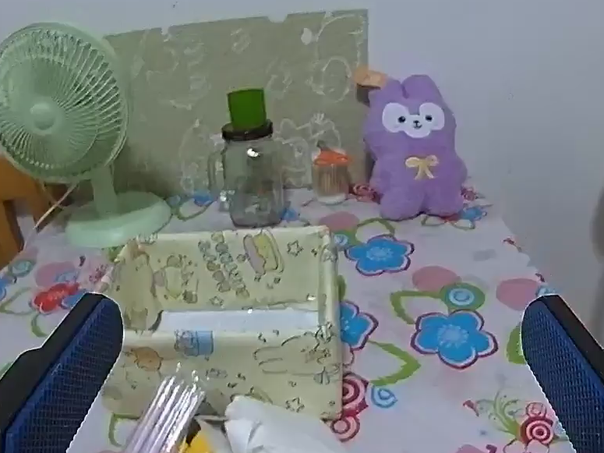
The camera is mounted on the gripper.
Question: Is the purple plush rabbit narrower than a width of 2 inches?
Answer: No.

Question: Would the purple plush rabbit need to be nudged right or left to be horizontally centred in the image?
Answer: Left.

